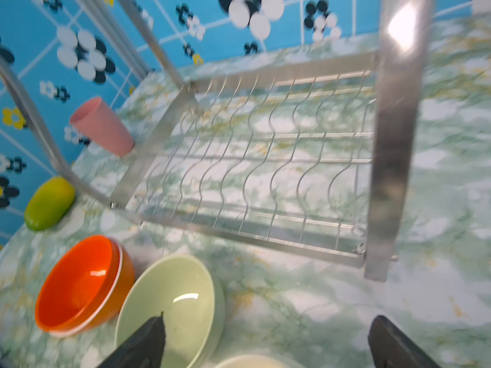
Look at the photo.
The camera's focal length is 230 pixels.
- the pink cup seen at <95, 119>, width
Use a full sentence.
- In reality, the pink cup seen at <95, 119> is 0.070 metres wide.
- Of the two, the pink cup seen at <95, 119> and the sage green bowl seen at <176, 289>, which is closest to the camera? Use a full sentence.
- Between the pink cup seen at <95, 119> and the sage green bowl seen at <176, 289>, the one closer to the camera is the sage green bowl.
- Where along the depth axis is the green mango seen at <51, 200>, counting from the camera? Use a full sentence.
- The distance between the camera and the green mango seen at <51, 200> comes out to 0.473 metres.
